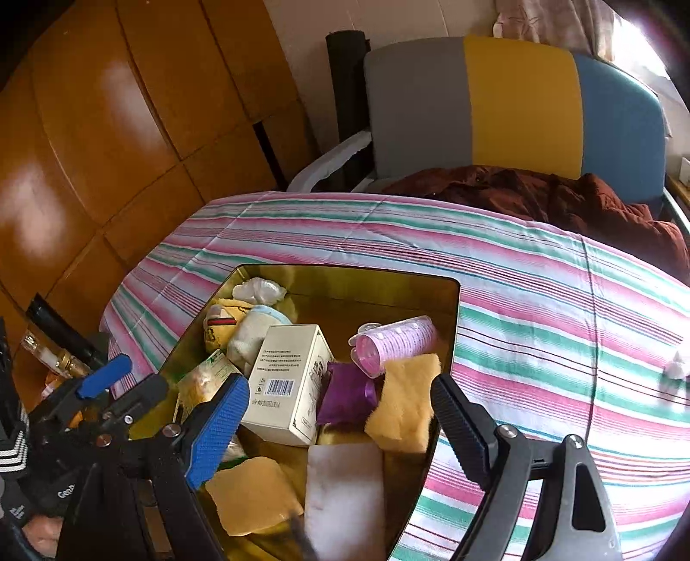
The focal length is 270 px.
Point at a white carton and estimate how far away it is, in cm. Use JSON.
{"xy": [291, 367], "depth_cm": 20.1}
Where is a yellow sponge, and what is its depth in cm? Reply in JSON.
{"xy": [399, 425], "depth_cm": 13.4}
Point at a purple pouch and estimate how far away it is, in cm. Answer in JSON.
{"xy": [350, 400], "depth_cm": 19.5}
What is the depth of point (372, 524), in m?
0.134
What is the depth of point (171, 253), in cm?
57.6
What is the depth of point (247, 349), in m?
0.239
